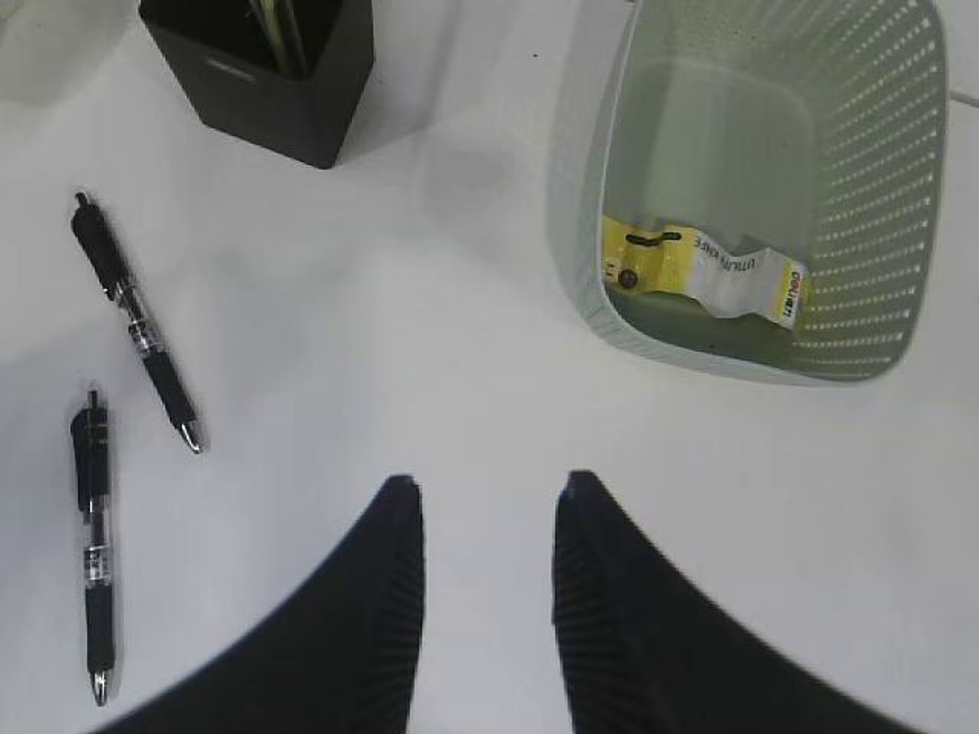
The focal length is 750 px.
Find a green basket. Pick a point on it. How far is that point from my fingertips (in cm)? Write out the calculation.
Where the fingertips would meet: at (485, 495), depth ≈ 12.1 cm
Green basket: at (589, 230), depth ≈ 35.0 cm
Ahead = object depth − fingertip depth = 35.0 − 12.1 = 22.9 cm
Right of the fingertips ≈ 4.6 cm
Down from the fingertips ≈ -7.6 cm
Straight-line distance = √(ahead² + right² + down²) = √(22.9² + 4.6² + (-7.6)²) = 24.6 cm
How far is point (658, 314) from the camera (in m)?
0.41
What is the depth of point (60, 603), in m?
0.36
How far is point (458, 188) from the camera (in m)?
0.42
